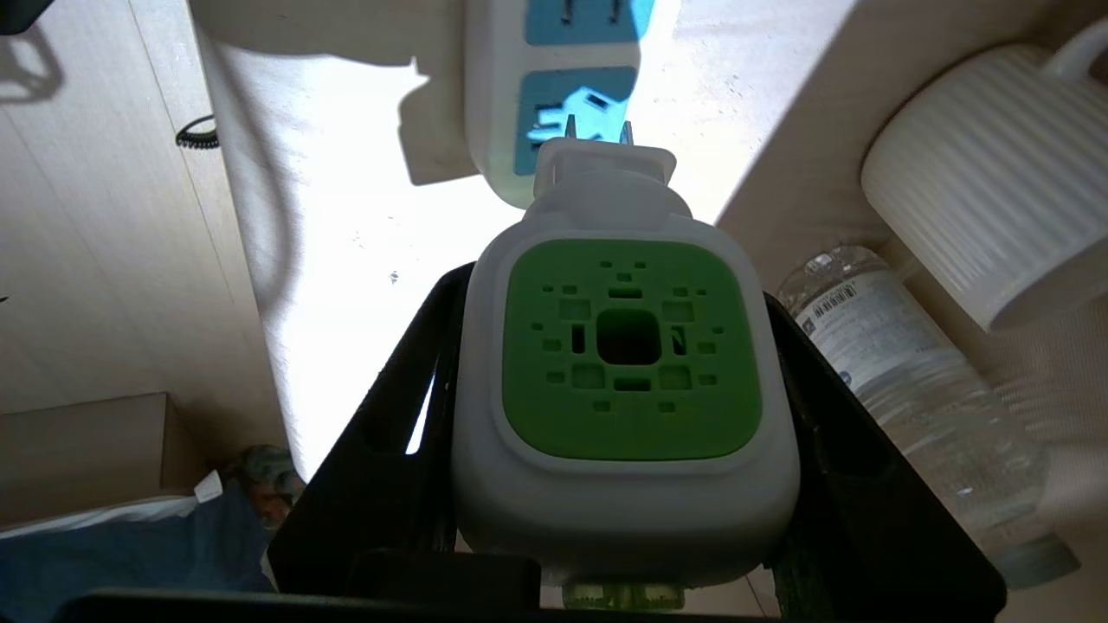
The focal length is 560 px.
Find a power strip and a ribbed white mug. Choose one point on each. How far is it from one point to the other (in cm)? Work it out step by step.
Power strip: pixel (556, 50), depth ~ 14.1 cm
Ribbed white mug: pixel (987, 161), depth ~ 22.1 cm
Offset across the image ~ 17.2 cm
Depth offset = 22.1 - 14.1 = 8.0 cm
Straight-line distance = sqrt(offset across the image**2 + depth offset**2) = sqrt(17.2**2 + 8.0**2) = 19.0 cm
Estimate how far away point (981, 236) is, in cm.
22.3
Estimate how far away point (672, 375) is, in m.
0.080
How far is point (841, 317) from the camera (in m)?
0.315
